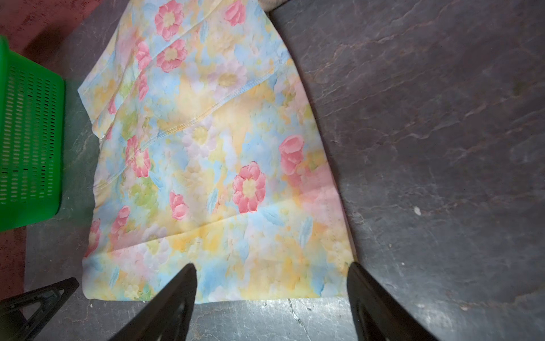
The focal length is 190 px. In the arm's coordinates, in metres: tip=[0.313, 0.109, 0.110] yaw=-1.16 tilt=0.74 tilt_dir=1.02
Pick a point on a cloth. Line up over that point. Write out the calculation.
Cloth: pixel (214, 189)
Where the gripper would land: (313, 236)
Gap right in the picture ≈ -0.113 m
Gap up in the picture ≈ 0.041 m
Picture right, in the arm's axes = (cos(yaw), sin(yaw)) = (cos(-1.16), sin(-1.16)) = (0.399, -0.917)
Picture up, in the arm's axes = (-sin(yaw), cos(yaw)) = (0.917, 0.399)
Move = gap right * picture right + gap up * picture up = -0.113 * (0.399, -0.917) + 0.041 * (0.917, 0.399) = (-0.007, 0.120) m
Goal = tip + move = (0.313, 0.109) + (-0.007, 0.120) = (0.306, 0.229) m
Length of the move = sqrt((-0.007)^2 + 0.120^2) = 0.120 m
Lined up already (within 0.02 m)? 0.120 >= 0.02, so no
